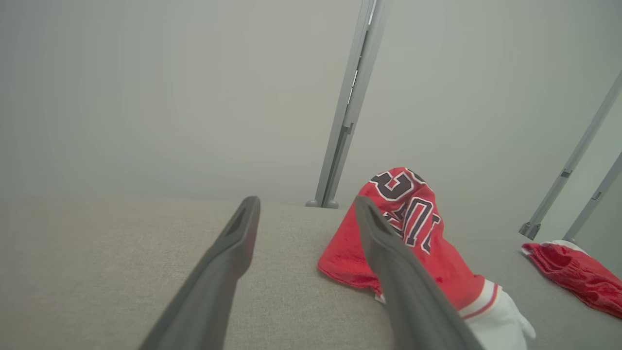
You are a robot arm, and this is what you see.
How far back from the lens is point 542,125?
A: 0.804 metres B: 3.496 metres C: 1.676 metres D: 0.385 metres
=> A: 0.804 metres
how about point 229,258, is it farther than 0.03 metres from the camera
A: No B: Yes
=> B: Yes
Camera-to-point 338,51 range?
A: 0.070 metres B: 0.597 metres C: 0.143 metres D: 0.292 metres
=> B: 0.597 metres
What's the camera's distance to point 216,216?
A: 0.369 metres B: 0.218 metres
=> A: 0.369 metres
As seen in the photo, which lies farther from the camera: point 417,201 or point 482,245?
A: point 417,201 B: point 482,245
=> B: point 482,245
